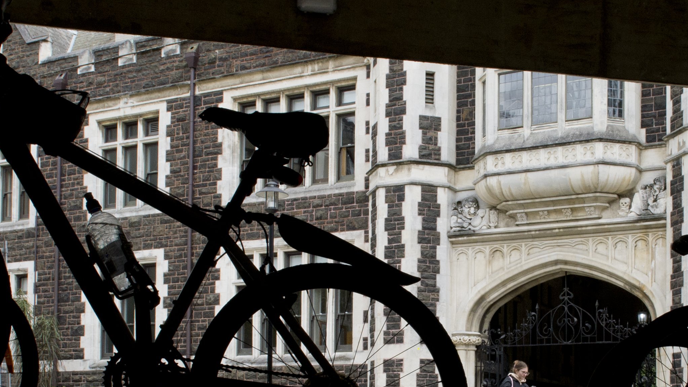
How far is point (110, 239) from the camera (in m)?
2.713
